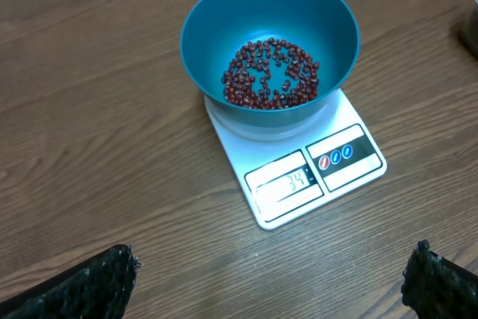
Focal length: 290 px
[INFO] claw alignment to the blue bowl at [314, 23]: right: 4.4 cm, up: 6.8 cm
[INFO] gripper advance to level with the blue bowl: 28.1 cm
[INFO] finger-to-white scale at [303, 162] gap: 21.4 cm
